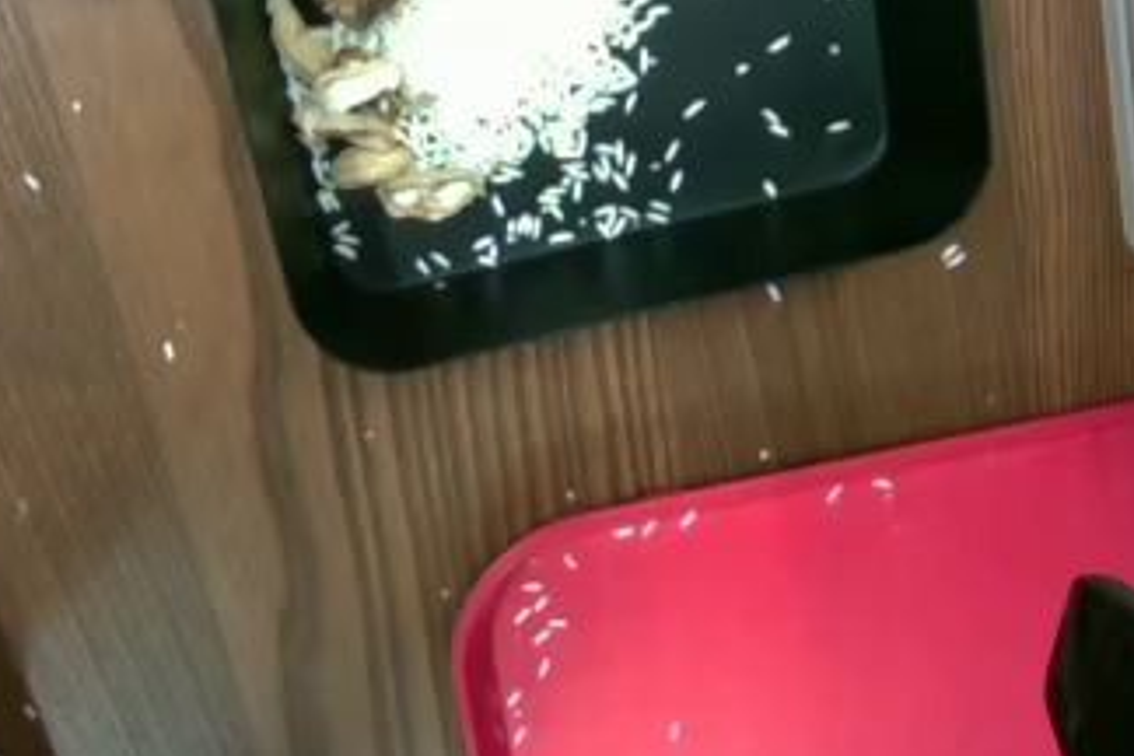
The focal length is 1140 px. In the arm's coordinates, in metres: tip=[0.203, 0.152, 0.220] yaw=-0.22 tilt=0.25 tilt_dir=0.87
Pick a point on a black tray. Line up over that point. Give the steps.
Black tray: pixel (876, 183)
Going straight down, the gripper lands at: (409, 161)
Offset right in the picture ~ 0.139 m
Offset up in the picture ~ -0.008 m
Picture right, in the arm's axes = (cos(yaw), sin(yaw)) = (cos(-0.22), sin(-0.22)) = (0.976, -0.218)
Picture up, in the arm's axes = (-sin(yaw), cos(yaw)) = (0.218, 0.976)
Move = offset right * picture right + offset up * picture up = 0.139 * (0.976, -0.218) + (-0.008) * (0.218, 0.976) = (0.134, -0.038) m
New position = tip + move = (0.203, 0.152) + (0.134, -0.038) = (0.337, 0.114) m
Length of the move = sqrt(0.134**2 + (-0.038)**2) = 0.139 m
Lined up to begin with (within 0.02 m)? 0.139 >= 0.02, so no
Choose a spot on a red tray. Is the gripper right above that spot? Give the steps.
Red tray: pixel (754, 652)
Going straight down, the gripper lands at: (409, 161)
Offset right in the picture ~ 0.114 m
Offset up in the picture ~ -0.168 m
Picture right, in the arm's axes = (cos(yaw), sin(yaw)) = (cos(-0.22), sin(-0.22)) = (0.976, -0.218)
Picture up, in the arm's axes = (-sin(yaw), cos(yaw)) = (0.218, 0.976)
Move = offset right * picture right + offset up * picture up = 0.114 * (0.976, -0.218) + (-0.168) * (0.218, 0.976) = (0.075, -0.189) m
New position = tip + move = (0.203, 0.152) + (0.075, -0.189) = (0.278, -0.037) m
Length of the move = sqrt(0.075**2 + (-0.189)**2) = 0.203 m
Lined up (within 0.02 m)? 0.203 >= 0.02, so no
